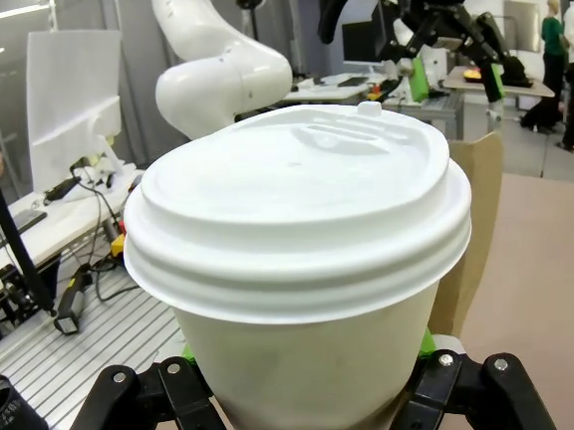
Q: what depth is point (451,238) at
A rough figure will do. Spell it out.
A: Seven centimetres.
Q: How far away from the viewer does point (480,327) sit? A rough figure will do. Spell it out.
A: Thirty-one centimetres.
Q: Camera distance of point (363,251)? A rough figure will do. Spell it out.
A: Six centimetres.
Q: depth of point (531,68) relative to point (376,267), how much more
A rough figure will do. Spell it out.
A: Four hundred forty-one centimetres.
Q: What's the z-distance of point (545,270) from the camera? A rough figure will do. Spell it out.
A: Thirty-six centimetres.
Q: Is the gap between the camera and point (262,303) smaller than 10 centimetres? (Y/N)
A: Y.
